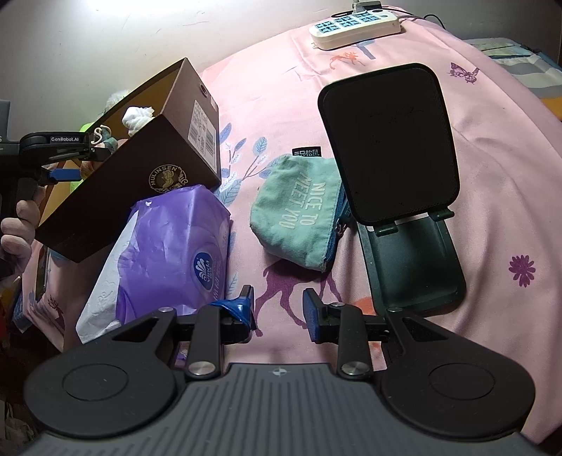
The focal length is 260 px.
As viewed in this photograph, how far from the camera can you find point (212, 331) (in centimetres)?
7.4

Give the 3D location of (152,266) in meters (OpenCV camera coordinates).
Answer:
(-0.095, 0.028, 0.176)

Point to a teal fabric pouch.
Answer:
[301,218]

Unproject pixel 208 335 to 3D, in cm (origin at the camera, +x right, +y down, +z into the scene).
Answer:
(-2.2, 3.2, 7.2)

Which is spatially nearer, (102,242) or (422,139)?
(422,139)

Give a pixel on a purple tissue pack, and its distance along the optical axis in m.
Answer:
[164,255], 0.181 m

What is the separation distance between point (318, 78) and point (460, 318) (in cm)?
34.1

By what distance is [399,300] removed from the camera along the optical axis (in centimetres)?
16.2

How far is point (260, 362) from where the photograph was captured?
18.0cm

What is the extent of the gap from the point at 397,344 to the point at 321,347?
115 millimetres

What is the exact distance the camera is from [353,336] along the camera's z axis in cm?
7.1

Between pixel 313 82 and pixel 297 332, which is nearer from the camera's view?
pixel 297 332

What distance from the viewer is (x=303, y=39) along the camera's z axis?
17.04 inches

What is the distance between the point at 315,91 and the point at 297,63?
0.119m

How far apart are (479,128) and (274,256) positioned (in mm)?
248

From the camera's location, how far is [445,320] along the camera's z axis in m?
0.144

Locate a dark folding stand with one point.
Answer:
(393, 147)

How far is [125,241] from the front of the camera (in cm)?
19.3

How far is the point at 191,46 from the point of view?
1.609 feet

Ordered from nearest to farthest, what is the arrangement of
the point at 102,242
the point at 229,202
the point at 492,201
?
the point at 492,201
the point at 229,202
the point at 102,242
